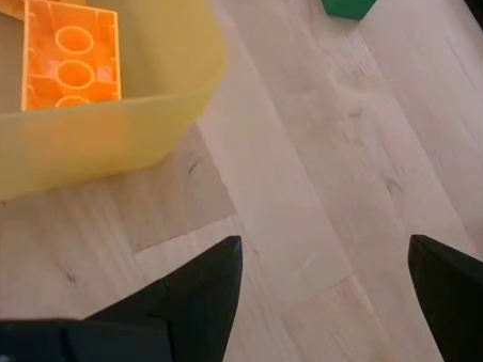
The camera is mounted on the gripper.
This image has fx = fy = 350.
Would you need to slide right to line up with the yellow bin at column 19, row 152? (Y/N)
N.
